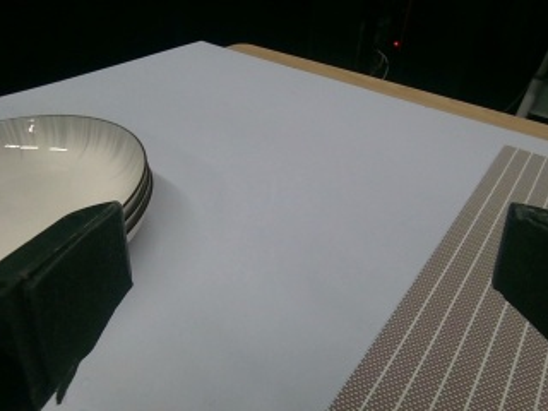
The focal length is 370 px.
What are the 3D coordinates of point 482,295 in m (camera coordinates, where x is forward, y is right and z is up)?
(0.223, 0.127, -0.055)

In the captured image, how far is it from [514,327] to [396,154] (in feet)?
0.620

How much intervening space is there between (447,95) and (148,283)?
5.648 ft

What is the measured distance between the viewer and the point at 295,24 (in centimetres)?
146.9

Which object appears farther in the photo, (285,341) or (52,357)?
(285,341)

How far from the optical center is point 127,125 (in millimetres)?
396

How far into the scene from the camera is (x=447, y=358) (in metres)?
0.191

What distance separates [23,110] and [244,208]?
12.16 inches

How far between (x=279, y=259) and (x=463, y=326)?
11.5 centimetres

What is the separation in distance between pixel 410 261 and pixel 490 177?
14.0cm

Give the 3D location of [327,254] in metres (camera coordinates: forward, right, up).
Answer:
(0.251, 0.037, -0.033)

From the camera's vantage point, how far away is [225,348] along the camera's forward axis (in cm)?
19.7

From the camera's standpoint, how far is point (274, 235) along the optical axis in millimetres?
265

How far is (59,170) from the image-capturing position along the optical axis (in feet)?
1.018

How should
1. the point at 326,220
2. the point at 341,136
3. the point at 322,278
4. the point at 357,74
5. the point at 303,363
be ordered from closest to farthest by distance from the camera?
the point at 303,363 → the point at 322,278 → the point at 326,220 → the point at 341,136 → the point at 357,74

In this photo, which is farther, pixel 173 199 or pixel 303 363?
pixel 173 199

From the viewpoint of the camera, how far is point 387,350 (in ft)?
0.642

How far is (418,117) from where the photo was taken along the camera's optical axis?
41.6cm

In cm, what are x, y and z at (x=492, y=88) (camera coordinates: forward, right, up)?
(157.1, 93.8, 50.4)

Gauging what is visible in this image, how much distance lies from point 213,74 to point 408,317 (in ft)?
1.387

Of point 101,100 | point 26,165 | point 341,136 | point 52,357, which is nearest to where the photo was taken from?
point 52,357

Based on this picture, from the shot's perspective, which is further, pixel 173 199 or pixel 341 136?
pixel 341 136

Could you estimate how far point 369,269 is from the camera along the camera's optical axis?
240mm
